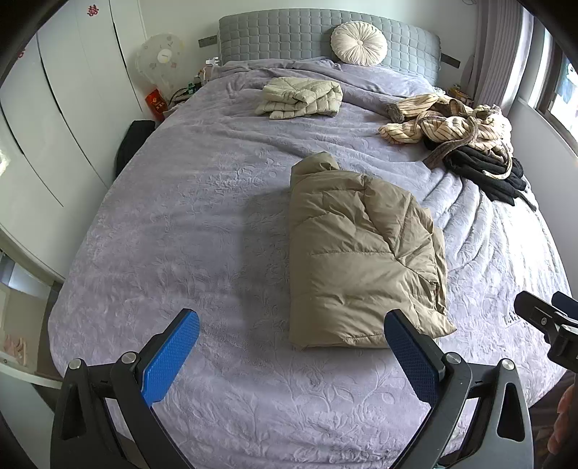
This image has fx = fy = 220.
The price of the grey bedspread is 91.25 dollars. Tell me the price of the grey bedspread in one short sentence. The grey bedspread's price is 91.25 dollars.
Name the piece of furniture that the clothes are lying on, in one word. Bed
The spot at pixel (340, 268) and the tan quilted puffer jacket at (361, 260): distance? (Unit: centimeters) 3.5 cm.
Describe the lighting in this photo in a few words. Bright, soft indoor daylight
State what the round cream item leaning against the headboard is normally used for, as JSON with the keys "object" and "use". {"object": "round cushion", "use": "resting or leaning on, and decorating a bed"}
